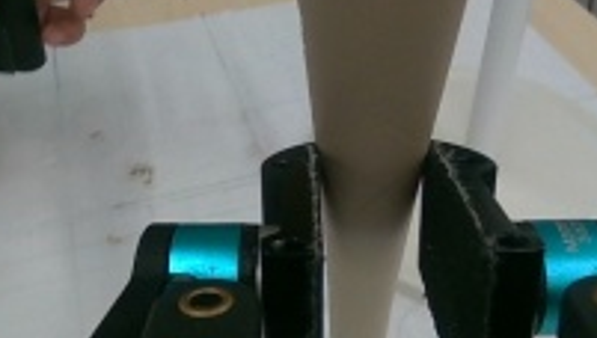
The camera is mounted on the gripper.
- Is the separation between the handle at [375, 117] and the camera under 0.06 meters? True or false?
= false
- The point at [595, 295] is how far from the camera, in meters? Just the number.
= 0.067
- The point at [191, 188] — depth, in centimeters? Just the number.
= 40.9
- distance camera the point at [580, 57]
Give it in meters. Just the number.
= 0.531
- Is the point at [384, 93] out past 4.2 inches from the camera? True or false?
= false
